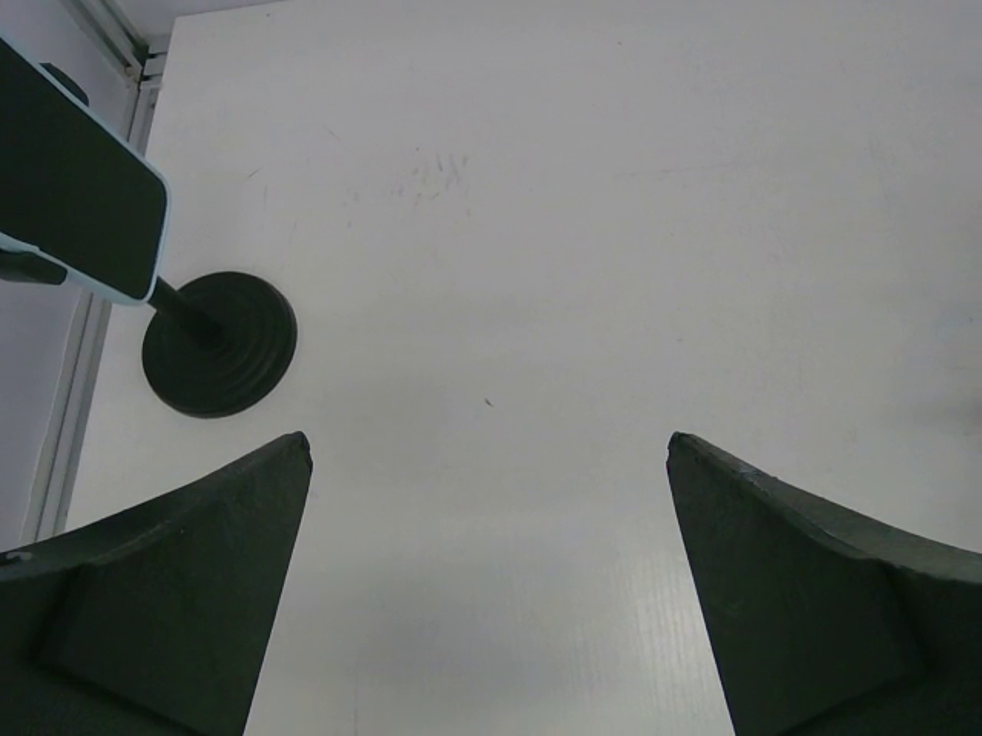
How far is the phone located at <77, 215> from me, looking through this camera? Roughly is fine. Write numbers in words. Eleven inches
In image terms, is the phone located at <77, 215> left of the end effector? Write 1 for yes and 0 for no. 1
